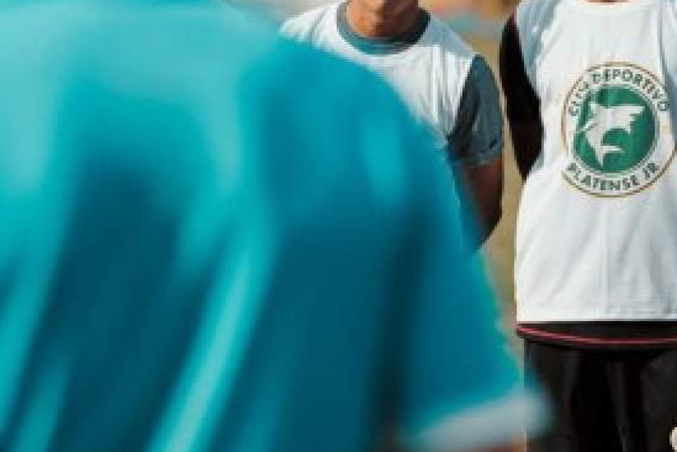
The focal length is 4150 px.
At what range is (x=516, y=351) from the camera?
19466 mm

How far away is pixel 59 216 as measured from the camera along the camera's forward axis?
10.5 feet

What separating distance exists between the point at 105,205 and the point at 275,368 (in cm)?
21

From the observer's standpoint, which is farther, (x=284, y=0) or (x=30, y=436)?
(x=284, y=0)

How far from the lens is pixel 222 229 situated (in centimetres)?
326

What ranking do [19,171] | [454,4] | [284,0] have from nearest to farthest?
[19,171], [284,0], [454,4]

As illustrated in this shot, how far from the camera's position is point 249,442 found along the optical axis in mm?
3321

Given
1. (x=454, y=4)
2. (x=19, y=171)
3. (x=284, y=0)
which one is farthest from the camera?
(x=454, y=4)

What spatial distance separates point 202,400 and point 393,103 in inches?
15.1

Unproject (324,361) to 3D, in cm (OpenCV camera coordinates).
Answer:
(-1, 11, 339)

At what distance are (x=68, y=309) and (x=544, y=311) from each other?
7.90m

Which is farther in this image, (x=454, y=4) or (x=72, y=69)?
(x=454, y=4)

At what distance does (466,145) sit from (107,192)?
7.84 metres

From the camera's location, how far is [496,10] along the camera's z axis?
66.3m

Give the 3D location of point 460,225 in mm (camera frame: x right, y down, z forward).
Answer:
(109, -1, 3696)

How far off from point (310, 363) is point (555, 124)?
7718 millimetres

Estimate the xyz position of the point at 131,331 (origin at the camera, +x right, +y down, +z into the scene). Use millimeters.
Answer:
(-162, 82, 3251)

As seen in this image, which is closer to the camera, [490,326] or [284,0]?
[490,326]

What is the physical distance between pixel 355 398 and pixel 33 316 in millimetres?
357

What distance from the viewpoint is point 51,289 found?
3.20 meters

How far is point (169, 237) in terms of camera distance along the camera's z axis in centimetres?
325

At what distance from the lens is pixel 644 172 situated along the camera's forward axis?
10.9 meters

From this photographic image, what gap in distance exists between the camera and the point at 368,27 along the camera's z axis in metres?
11.2
